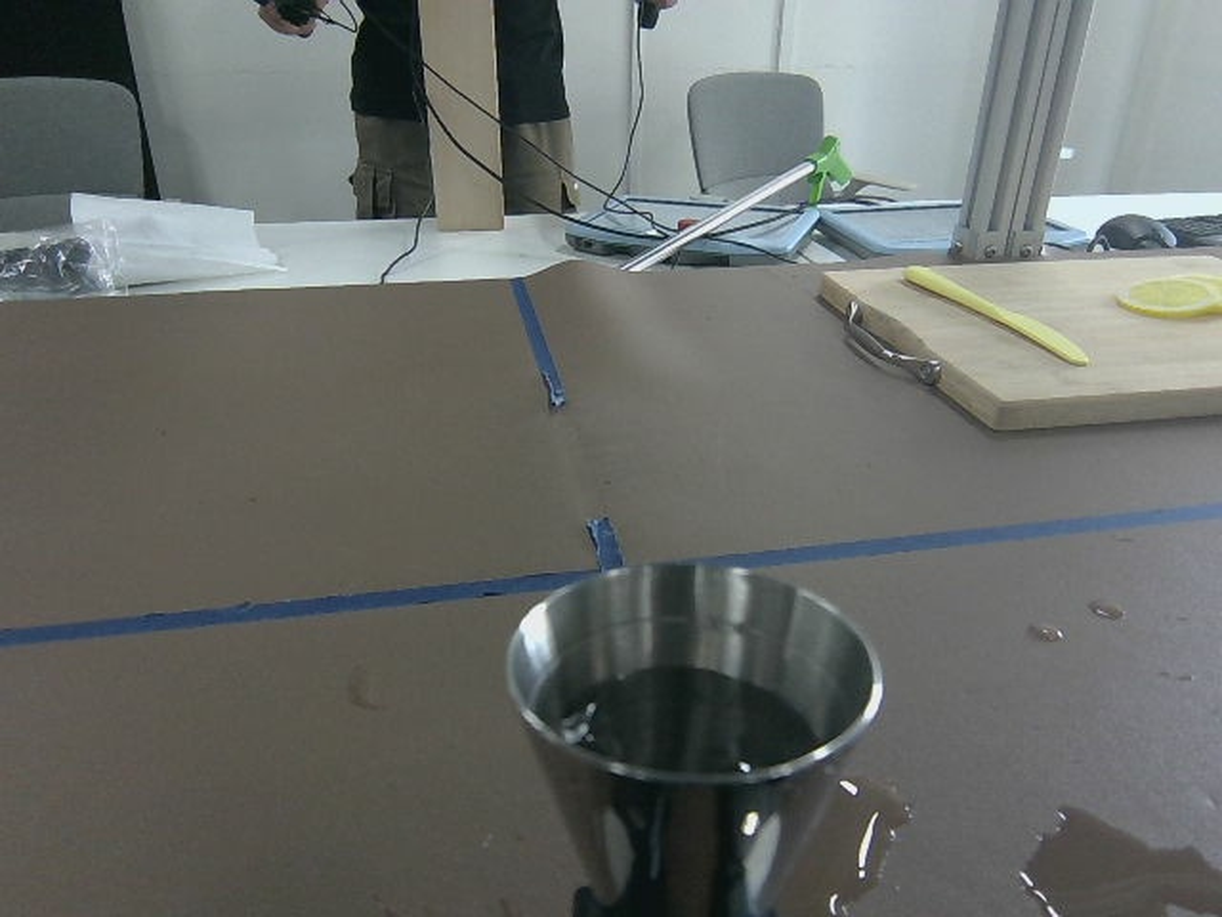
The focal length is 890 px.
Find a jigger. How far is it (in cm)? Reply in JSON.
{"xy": [694, 698], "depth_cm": 20.3}
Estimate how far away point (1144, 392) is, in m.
0.454
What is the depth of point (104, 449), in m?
0.430
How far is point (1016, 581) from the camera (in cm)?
33.7
